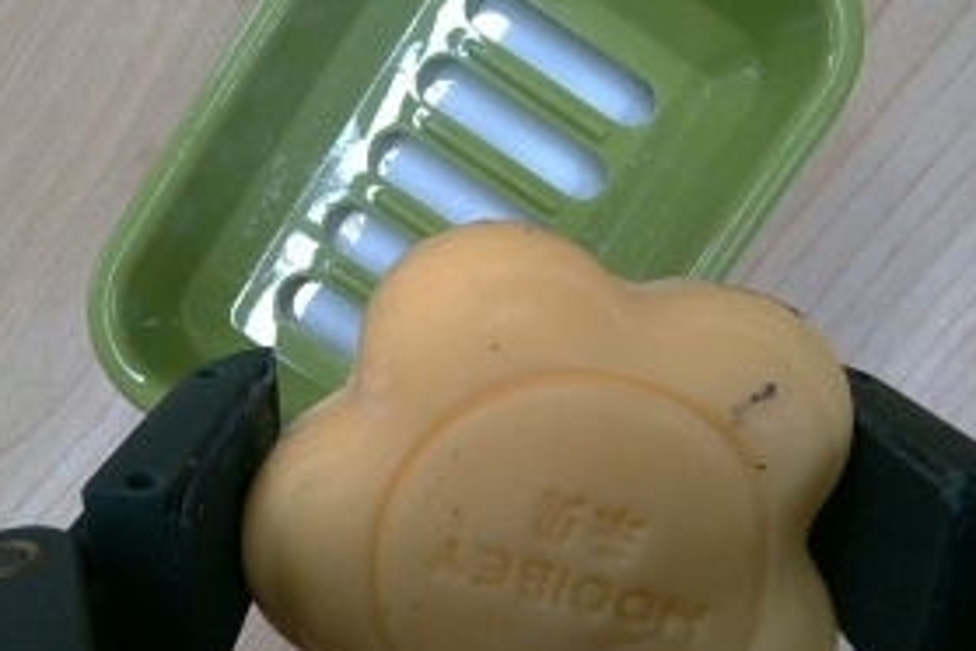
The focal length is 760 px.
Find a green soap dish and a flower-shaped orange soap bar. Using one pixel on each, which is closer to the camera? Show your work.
Green soap dish: pixel (606, 106), depth: about 14.9 cm
Flower-shaped orange soap bar: pixel (533, 505), depth: about 6.0 cm
Compare the depths: 6.0 < 14.9
Closer: flower-shaped orange soap bar
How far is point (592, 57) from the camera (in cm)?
14.8
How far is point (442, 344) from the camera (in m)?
0.059
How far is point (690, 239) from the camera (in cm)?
13.4
